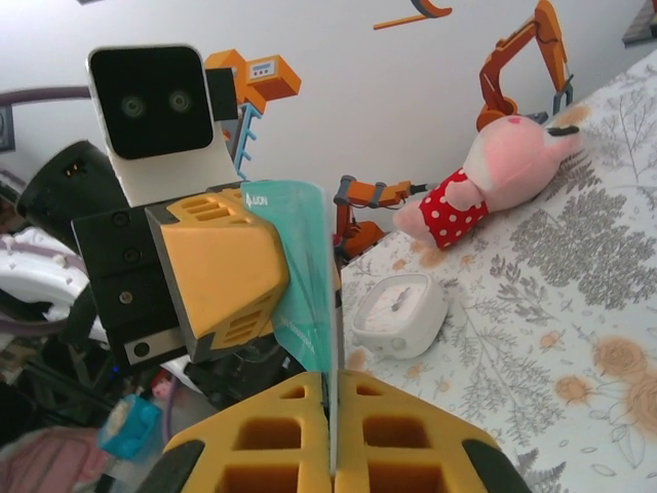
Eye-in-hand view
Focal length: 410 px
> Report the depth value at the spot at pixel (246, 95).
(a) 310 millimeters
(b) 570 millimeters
b
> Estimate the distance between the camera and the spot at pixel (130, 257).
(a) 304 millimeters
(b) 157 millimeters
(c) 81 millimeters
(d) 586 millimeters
b
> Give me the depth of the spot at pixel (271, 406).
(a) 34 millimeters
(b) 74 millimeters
b
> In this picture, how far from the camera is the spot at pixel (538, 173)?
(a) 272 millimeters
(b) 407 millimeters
b
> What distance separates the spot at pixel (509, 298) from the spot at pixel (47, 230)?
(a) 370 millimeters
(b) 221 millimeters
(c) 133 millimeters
a
